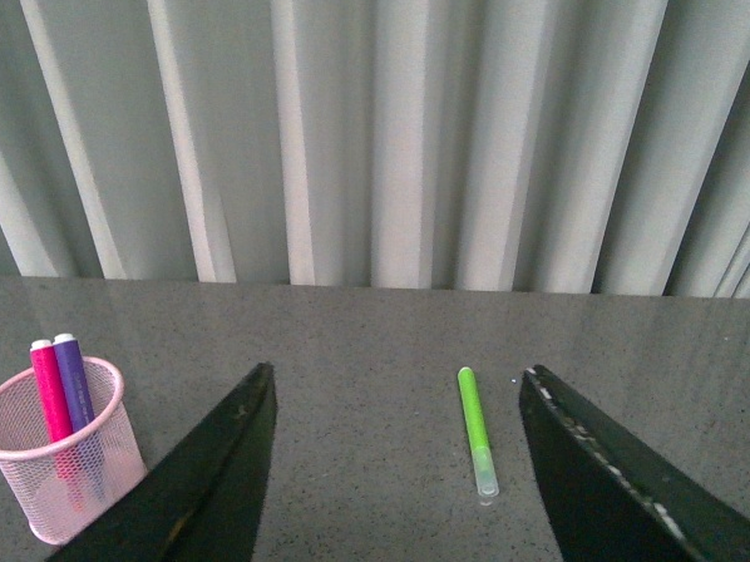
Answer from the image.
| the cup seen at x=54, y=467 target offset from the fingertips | left by 19.0 cm, down by 18.9 cm and forward by 12.5 cm |
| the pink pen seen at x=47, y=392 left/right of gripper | left |
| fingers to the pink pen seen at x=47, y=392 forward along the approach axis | 17.4 cm |
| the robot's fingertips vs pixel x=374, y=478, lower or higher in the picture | higher |
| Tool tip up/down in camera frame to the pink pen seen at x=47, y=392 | down |
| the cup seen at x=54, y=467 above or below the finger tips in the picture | below |
